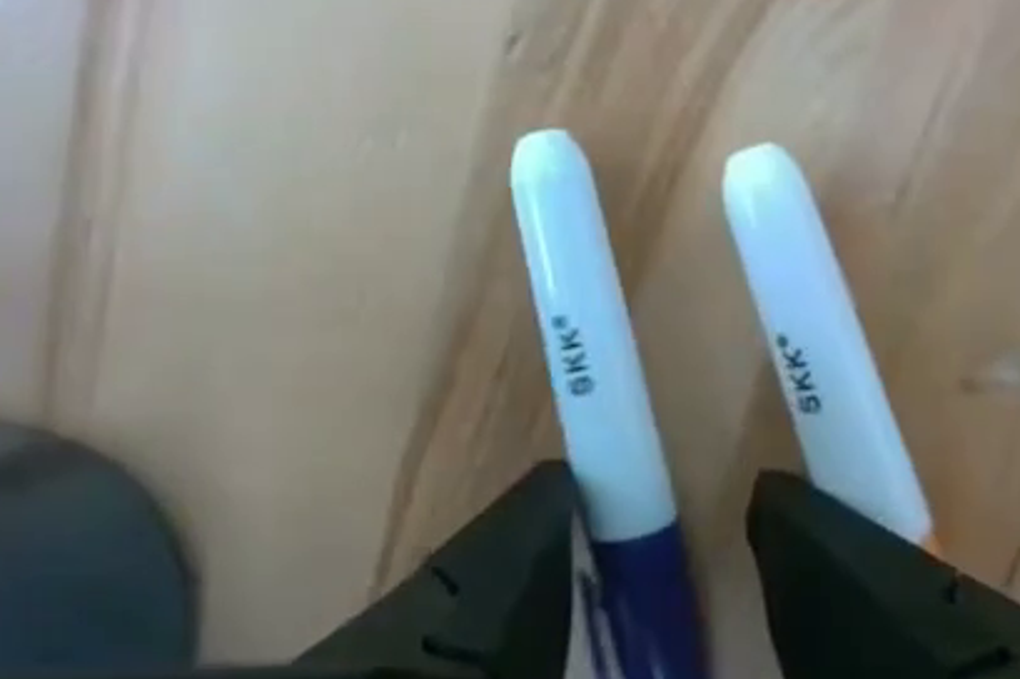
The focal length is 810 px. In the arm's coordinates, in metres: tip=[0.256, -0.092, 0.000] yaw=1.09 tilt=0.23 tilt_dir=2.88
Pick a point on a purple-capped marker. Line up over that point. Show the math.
Purple-capped marker: at (597, 418)
Where the gripper would land: (672, 505)
Offset right in the image ≈ -0.009 m
Offset up in the image ≈ 0.013 m
Image right, in the arm's axes = (cos(yaw), sin(yaw)) = (cos(1.09), sin(1.09)) = (0.462, 0.887)
Image up, in the arm's axes = (-sin(yaw), cos(yaw)) = (-0.887, 0.462)
Move = offset right · image right + offset up · image up = -0.009 · (0.462, 0.887) + 0.013 · (-0.887, 0.462) = (-0.016, -0.002) m
New position = tip + move = (0.256, -0.092) + (-0.016, -0.002) = (0.240, -0.094) m
Distance to move = √((-0.016)² + (-0.002)²) = 0.016 m
Lined up before the move (within 0.02 m)? 0.016 < 0.02, so yes
